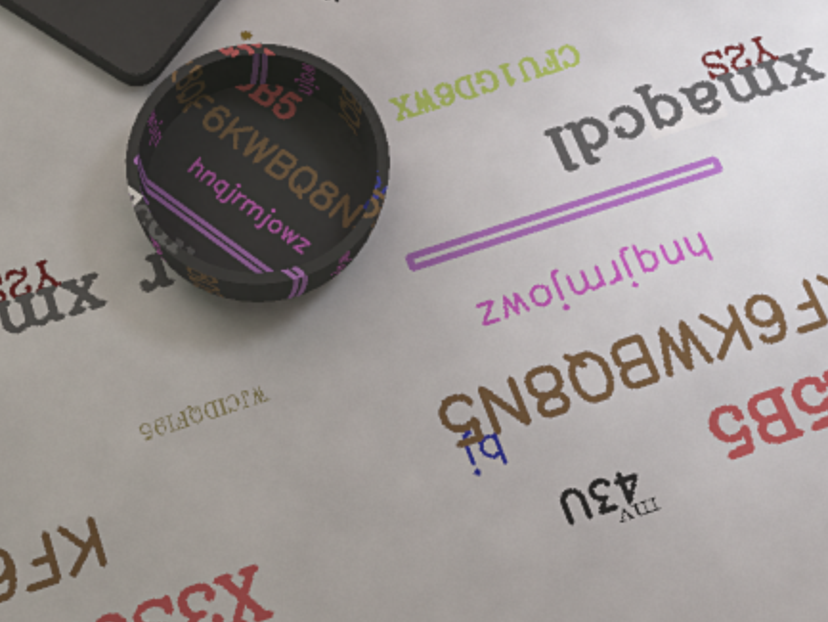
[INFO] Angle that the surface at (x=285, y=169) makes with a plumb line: 90 degrees
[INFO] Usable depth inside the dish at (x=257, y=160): 22 mm
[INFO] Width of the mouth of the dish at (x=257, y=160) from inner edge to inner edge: 90 mm
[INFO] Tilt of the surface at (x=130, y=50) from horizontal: 0 degrees
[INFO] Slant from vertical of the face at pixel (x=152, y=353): 90 degrees
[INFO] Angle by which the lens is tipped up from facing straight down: 20 degrees
